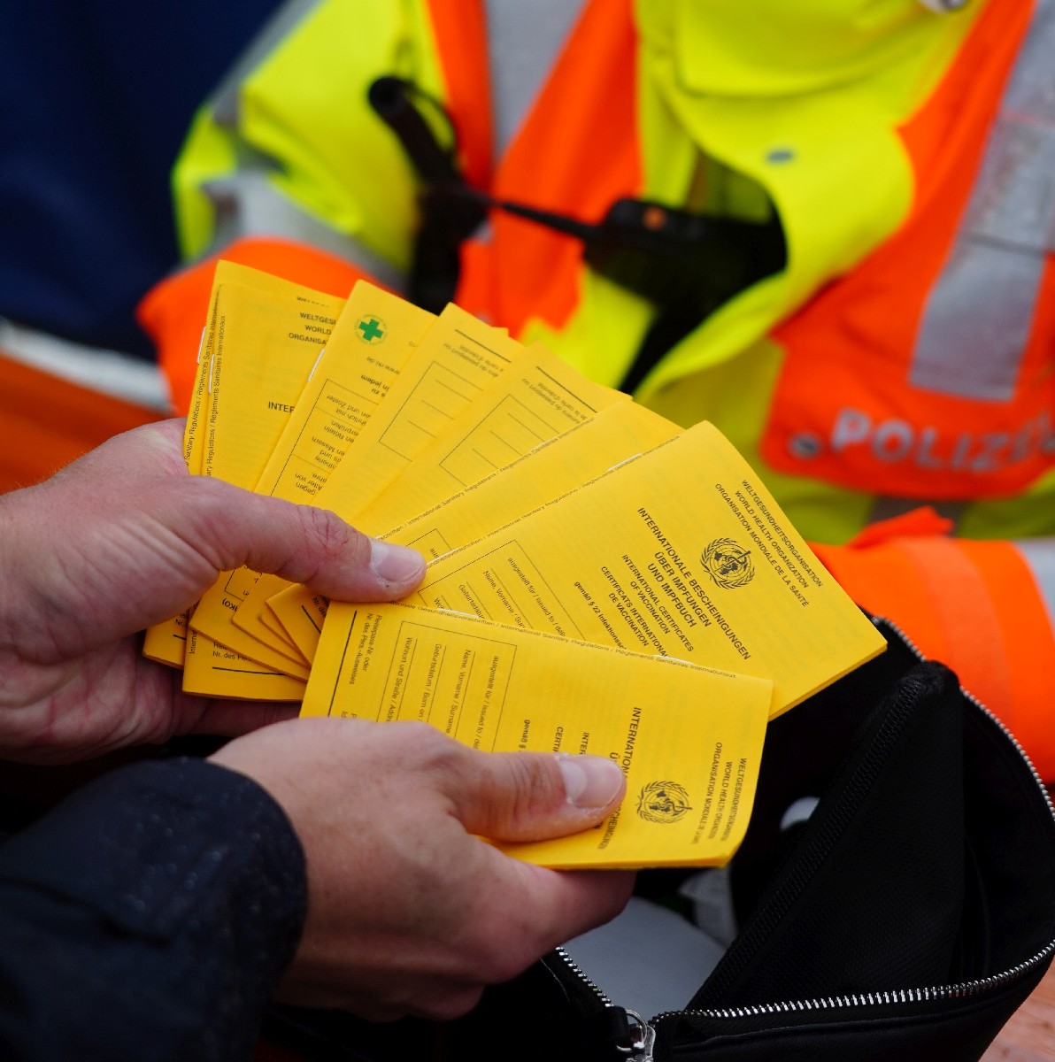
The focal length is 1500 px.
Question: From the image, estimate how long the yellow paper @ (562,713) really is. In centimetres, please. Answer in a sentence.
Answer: The longest visible dimension of the yellow paper @ (562,713) is 12.8 centimetres.

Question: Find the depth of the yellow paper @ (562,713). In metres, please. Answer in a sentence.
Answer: Measured from the camera, the yellow paper @ (562,713) is 0.419 metres away.

